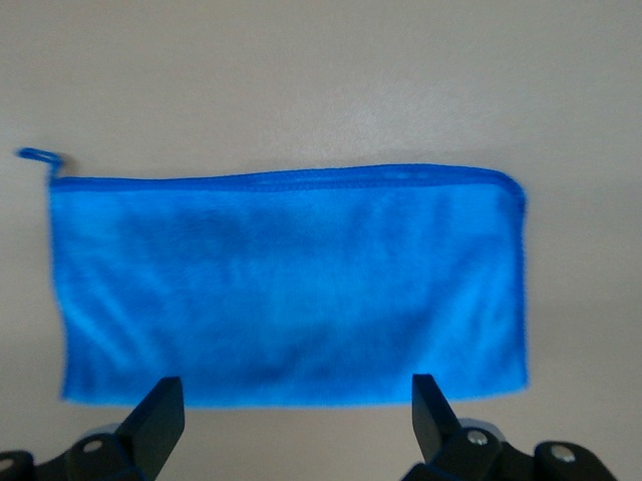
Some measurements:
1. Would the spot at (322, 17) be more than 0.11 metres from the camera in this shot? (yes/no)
yes
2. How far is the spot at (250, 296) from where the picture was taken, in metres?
0.24
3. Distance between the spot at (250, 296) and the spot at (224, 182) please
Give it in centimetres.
7
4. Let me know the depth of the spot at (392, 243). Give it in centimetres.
24
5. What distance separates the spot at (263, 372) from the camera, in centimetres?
25
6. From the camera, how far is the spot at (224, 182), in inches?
9
